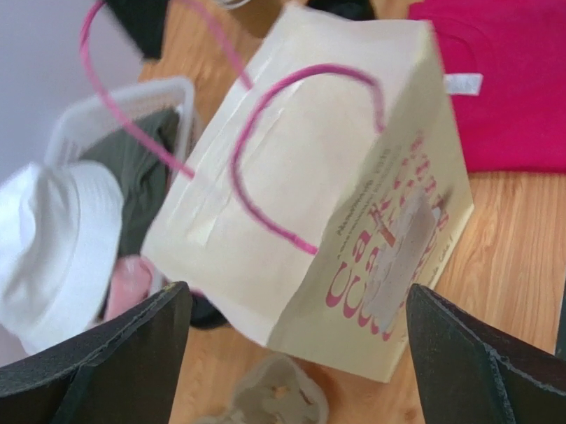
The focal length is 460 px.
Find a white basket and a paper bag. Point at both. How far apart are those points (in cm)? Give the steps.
White basket: at (87, 122), depth ≈ 68.8 cm
Paper bag: at (364, 189), depth ≈ 25.0 cm
Difference across the image ≈ 39.0 cm
Depth difference = 68.8 - 25.0 = 43.8 cm
Straight-line distance = √(difference across the image² + depth difference²) = √(39.0² + 43.8²) = 58.6 cm
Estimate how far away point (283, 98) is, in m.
0.27
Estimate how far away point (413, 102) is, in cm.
25.6
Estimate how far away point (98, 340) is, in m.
0.10
